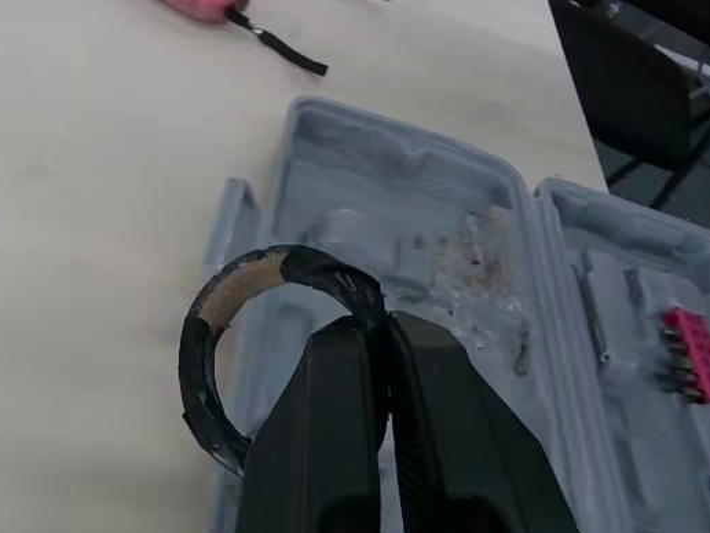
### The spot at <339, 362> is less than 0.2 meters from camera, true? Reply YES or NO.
YES

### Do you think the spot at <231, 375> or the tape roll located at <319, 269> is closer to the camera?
the tape roll located at <319, 269>

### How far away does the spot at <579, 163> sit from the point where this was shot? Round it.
about 34 centimeters

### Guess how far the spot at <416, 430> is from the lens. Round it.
about 7 centimeters

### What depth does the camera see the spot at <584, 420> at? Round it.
about 20 centimeters

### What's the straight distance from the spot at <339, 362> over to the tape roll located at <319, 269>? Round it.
about 2 centimeters

